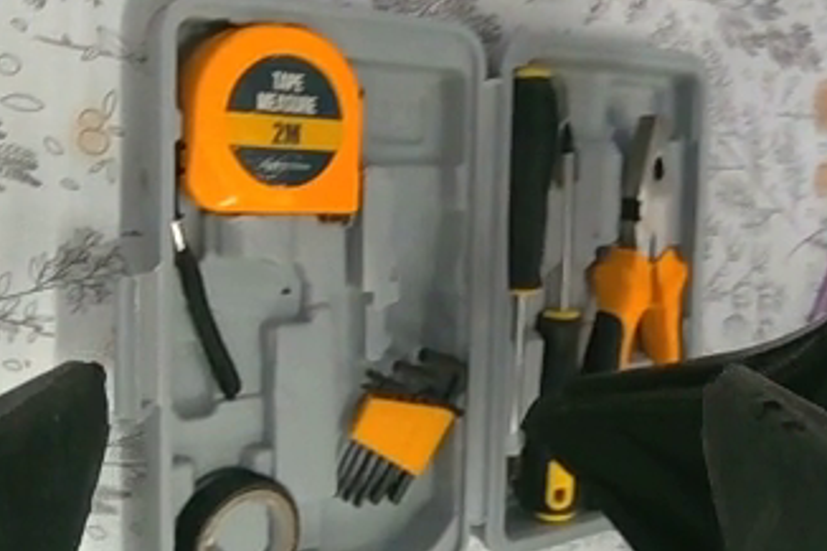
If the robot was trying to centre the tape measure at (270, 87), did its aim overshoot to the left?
no
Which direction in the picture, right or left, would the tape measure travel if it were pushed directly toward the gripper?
right
